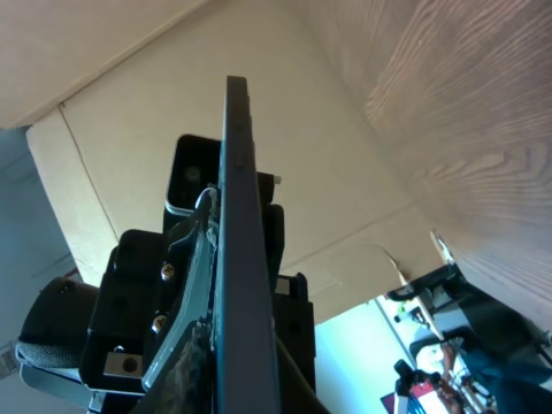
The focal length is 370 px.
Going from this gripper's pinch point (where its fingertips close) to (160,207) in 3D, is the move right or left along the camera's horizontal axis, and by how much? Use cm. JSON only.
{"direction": "left", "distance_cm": 27.6}

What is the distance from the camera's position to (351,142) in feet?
2.817

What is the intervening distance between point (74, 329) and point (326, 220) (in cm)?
71.1

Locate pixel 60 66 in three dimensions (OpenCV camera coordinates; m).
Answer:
(-0.468, -0.307, 0.766)

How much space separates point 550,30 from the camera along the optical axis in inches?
9.51

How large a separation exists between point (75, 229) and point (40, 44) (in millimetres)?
455

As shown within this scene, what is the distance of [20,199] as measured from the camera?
3048 mm

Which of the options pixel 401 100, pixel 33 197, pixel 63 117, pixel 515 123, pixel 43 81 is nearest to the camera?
pixel 515 123

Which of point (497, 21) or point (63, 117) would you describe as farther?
point (63, 117)

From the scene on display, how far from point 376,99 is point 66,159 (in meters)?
0.773

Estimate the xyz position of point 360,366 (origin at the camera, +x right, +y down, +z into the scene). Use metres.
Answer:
(0.801, 1.524, 3.646)

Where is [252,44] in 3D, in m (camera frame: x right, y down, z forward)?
(-0.057, -0.385, 0.876)

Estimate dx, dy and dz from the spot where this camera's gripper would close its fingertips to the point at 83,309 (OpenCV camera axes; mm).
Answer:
(-94, 21, 96)

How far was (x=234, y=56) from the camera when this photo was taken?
880 millimetres

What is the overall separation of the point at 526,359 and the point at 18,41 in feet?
12.157

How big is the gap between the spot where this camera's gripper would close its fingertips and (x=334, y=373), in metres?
3.958

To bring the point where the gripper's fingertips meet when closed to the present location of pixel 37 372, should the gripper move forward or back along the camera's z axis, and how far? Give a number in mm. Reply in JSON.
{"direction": "forward", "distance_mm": 102}

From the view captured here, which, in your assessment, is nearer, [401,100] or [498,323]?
[401,100]

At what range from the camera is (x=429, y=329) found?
11.718 feet

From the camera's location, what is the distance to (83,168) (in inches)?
36.21

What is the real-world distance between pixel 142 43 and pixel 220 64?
0.623 feet

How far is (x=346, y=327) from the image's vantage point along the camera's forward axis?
144.84 inches

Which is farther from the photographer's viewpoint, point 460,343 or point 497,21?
point 460,343

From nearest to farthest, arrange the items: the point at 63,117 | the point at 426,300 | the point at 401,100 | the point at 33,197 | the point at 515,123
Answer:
the point at 515,123
the point at 401,100
the point at 63,117
the point at 33,197
the point at 426,300

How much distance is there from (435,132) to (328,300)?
1.578ft

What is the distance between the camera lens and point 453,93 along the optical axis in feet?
1.291

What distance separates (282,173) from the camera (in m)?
0.872
